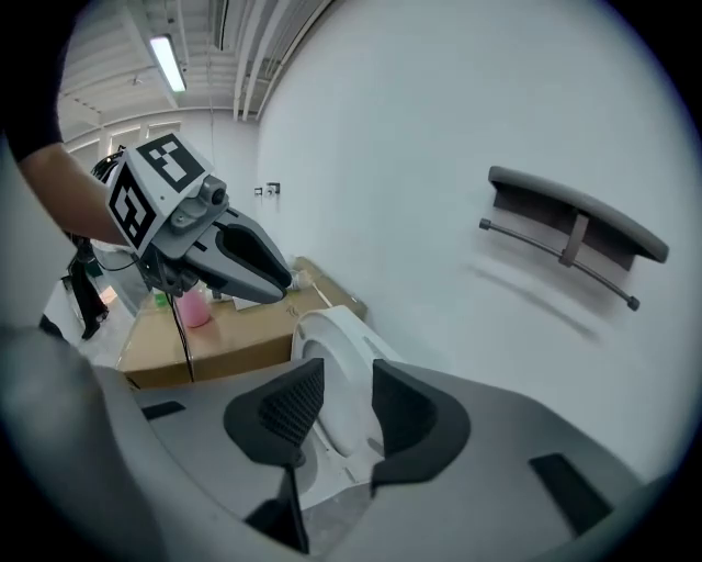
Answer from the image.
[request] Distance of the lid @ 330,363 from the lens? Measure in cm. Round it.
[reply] 30
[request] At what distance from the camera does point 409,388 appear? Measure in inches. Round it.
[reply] 3
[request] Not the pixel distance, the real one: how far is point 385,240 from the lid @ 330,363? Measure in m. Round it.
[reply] 0.36
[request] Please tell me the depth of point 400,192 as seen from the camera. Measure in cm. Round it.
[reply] 41
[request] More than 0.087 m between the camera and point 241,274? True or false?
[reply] True.
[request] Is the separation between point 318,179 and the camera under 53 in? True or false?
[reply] True.
